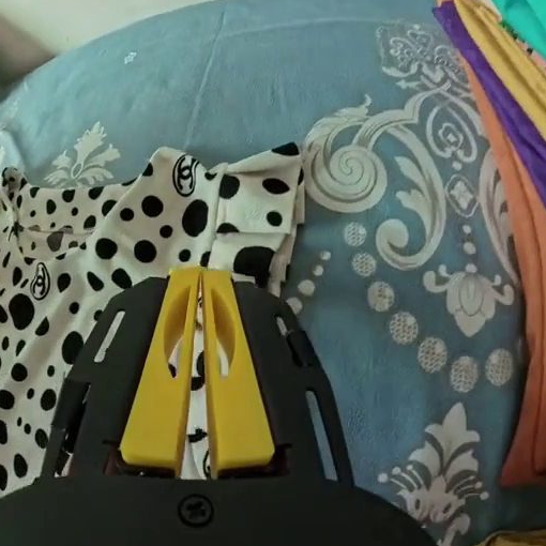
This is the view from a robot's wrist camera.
[request] How much more remote from the camera is the surface at (455,298) than the surface at (65,529)? Reply in plain English.
[reply] Just about 178 mm.
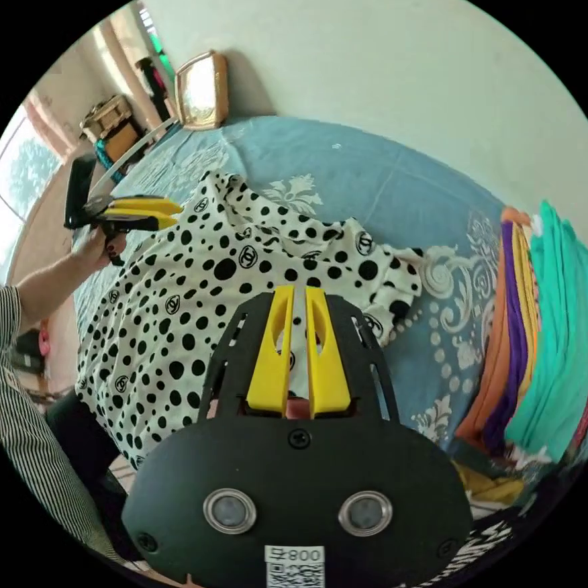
[request] How much more remote from the camera is the surface at (274,141) than the surface at (337,431)? Reply in plain English.
[reply] Just about 451 mm.
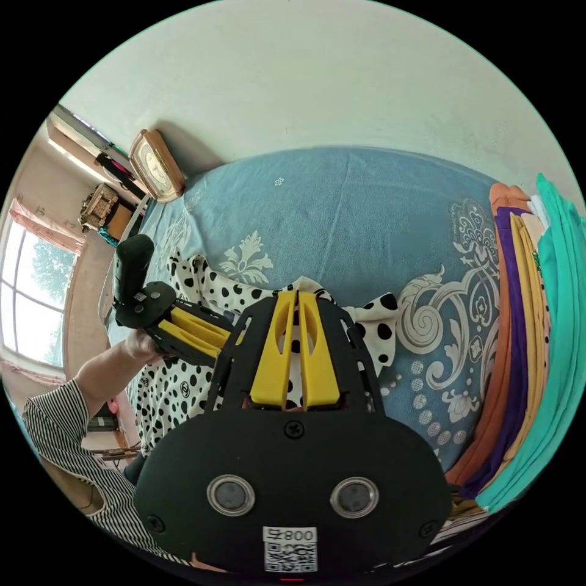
[request] How much more remote from the camera is the surface at (416,296) than the surface at (421,373)? Reply in plain English.
[reply] Just about 29 mm.
